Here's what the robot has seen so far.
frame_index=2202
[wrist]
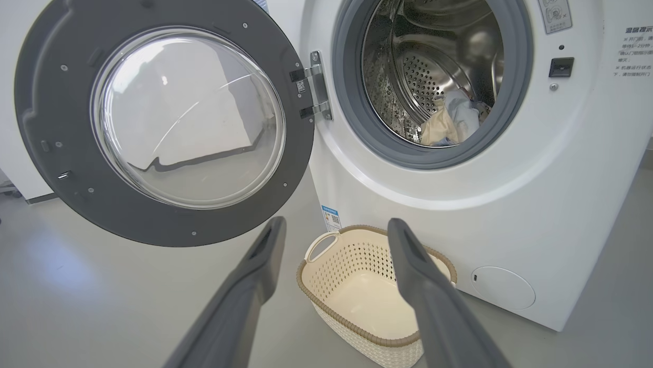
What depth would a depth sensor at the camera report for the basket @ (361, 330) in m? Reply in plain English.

Looking through the camera, the basket @ (361, 330) is about 0.376m away.

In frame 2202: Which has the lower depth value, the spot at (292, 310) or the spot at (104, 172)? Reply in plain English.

Depth-wise, of the spot at (292, 310) and the spot at (104, 172), the nearer is the spot at (104, 172).

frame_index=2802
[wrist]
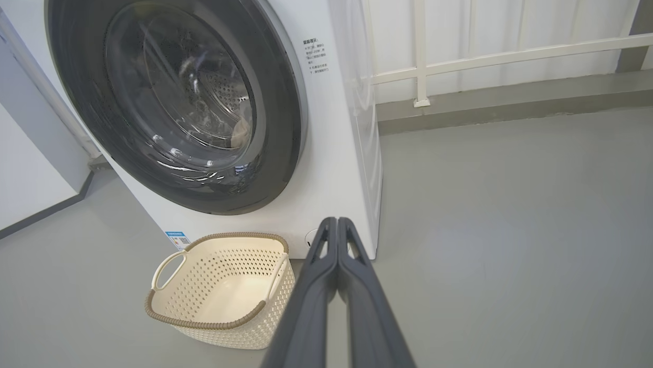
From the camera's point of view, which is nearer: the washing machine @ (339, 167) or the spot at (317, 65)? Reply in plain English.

The washing machine @ (339, 167) and the spot at (317, 65) differ in depth, and the closer of them is the spot at (317, 65).

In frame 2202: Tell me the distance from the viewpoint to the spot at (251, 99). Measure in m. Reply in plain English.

In camera coordinates, the spot at (251, 99) has a depth of 0.432m.

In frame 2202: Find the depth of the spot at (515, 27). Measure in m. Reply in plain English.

The photo places the spot at (515, 27) at a depth of 0.277m.

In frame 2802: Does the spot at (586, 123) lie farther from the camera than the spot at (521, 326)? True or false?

true

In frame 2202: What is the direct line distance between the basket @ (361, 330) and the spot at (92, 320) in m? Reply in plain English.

In the real scene, the basket @ (361, 330) and the spot at (92, 320) are separated by 0.743m, point to point.

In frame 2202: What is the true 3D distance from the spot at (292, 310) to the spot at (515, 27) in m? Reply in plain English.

The actual distance between the spot at (292, 310) and the spot at (515, 27) is close to 0.627m.

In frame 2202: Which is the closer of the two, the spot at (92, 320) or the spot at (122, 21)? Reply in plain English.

Comparing the spot at (92, 320) with the spot at (122, 21), the nearer to the camera is the spot at (122, 21).

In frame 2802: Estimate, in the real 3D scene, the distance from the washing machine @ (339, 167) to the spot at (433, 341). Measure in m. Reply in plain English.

Straight-line distance, the washing machine @ (339, 167) to the spot at (433, 341): 0.332m.

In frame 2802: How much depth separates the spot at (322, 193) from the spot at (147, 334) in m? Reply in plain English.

The front-to-back separation from the spot at (322, 193) back to the spot at (147, 334) is 0.084m.

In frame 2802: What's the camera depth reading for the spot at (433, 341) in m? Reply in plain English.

In camera coordinates, the spot at (433, 341) has a depth of 0.427m.

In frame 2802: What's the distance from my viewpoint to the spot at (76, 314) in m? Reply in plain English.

The photo places the spot at (76, 314) at a depth of 0.674m.

